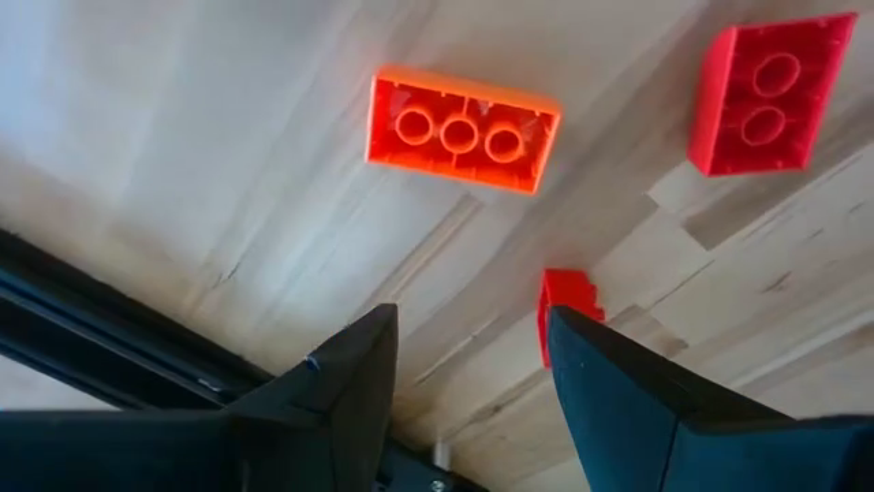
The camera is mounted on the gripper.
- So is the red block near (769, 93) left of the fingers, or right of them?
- Right, I think.
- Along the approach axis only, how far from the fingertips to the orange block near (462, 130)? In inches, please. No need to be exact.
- 3 inches more.
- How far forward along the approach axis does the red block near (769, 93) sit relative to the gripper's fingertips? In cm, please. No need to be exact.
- Looks like 5 centimeters.
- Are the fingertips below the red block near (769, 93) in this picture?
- Yes.
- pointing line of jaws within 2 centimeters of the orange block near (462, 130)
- No
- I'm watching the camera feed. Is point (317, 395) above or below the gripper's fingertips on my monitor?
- Point (317, 395) appears below the gripper's fingertips in the photo.
